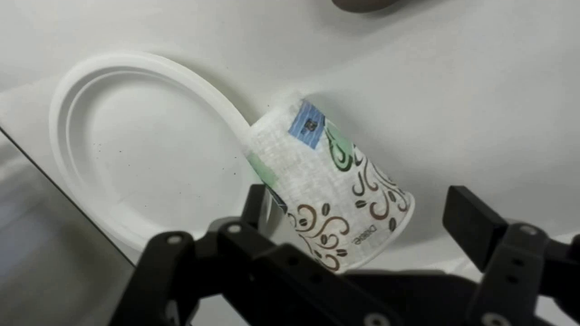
Where would the patterned white cup be in the camera's coordinate system (x right, y down, z forward)? Give x, y, z in centimeters.
2.1, 1.1, 20.8
